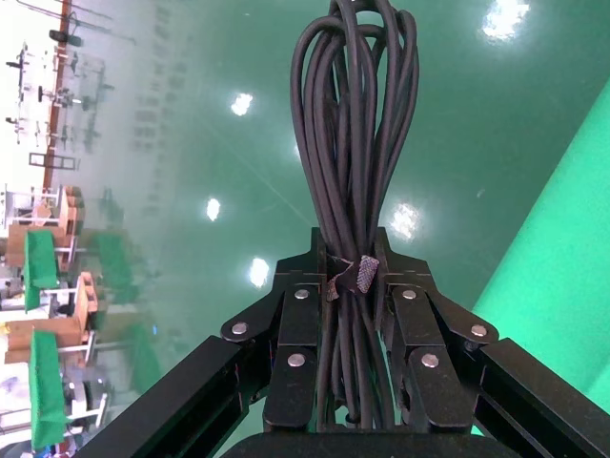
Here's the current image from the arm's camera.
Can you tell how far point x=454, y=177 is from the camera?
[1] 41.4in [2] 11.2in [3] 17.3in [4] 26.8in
[3]
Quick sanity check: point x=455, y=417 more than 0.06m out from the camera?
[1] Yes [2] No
[1]
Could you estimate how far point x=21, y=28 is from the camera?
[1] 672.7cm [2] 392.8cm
[2]
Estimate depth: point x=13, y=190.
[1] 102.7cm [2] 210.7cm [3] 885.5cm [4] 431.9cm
[4]
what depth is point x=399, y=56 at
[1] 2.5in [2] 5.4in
[2]
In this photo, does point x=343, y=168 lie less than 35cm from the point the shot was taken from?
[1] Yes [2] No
[1]
